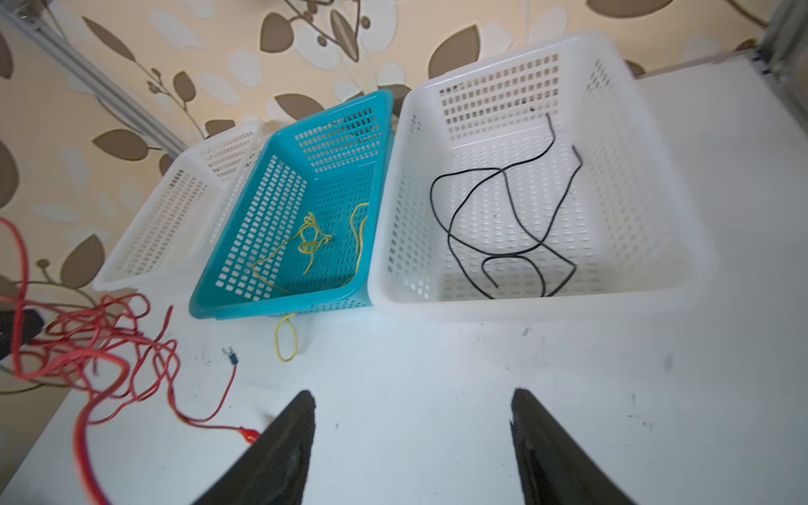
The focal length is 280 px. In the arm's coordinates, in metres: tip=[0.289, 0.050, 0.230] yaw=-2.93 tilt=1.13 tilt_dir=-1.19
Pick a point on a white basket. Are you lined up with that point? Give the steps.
White basket: pixel (627, 228)
Spot straight below the gripper: (490, 445)
Offset right in the picture ≈ 0.159 m
Offset up in the picture ≈ 0.155 m
Picture right, in the arm's axes = (cos(yaw), sin(yaw)) = (cos(-2.93), sin(-2.93)) = (-0.978, -0.210)
Picture up, in the arm's axes = (-sin(yaw), cos(yaw)) = (0.210, -0.978)
Move = offset right · picture right + offset up · picture up = 0.159 · (-0.978, -0.210) + 0.155 · (0.210, -0.978) = (-0.123, -0.185) m
Goal = tip + move = (0.289, 0.050) + (-0.123, -0.185) = (0.166, -0.135) m
Length of the move = √((-0.123)² + (-0.185)²) = 0.222 m
Lined up (within 0.02 m)? 0.222 ≥ 0.02, so no
